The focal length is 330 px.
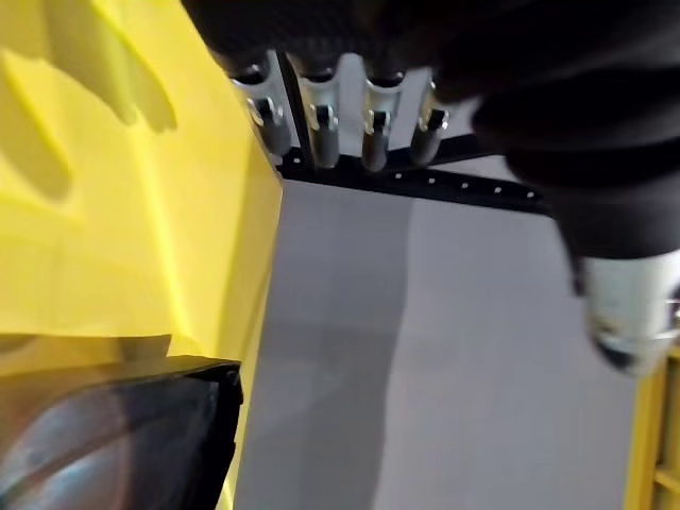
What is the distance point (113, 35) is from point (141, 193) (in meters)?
0.078

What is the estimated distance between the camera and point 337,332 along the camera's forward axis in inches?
30.37

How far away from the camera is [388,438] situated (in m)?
0.757

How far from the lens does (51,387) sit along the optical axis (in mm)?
128

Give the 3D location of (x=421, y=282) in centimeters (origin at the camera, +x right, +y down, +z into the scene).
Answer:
(17.3, 2.0, 78.4)

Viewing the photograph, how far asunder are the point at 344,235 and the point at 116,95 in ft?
2.066

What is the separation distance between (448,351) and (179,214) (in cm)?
68.0

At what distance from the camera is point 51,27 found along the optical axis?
0.125m

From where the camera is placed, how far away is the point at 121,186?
0.180 metres

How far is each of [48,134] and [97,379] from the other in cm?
10.2

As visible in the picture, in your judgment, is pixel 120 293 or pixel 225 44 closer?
pixel 225 44

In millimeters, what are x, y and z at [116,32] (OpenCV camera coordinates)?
(-113, -118, 161)

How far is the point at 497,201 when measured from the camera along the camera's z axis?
675 mm

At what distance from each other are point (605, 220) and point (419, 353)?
0.666 meters

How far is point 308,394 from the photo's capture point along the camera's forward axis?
2.494 ft

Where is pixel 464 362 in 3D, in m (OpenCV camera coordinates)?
(0.272, 0.208, 0.774)

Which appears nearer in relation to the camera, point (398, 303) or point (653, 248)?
point (653, 248)

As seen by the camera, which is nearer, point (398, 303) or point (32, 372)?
point (32, 372)

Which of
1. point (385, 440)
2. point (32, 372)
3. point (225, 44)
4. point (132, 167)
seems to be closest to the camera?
point (225, 44)

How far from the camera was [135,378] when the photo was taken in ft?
0.496

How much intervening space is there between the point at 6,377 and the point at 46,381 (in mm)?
13

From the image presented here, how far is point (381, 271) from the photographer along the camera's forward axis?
0.784m

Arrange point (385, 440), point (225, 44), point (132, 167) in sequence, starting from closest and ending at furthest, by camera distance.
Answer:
point (225, 44) → point (132, 167) → point (385, 440)
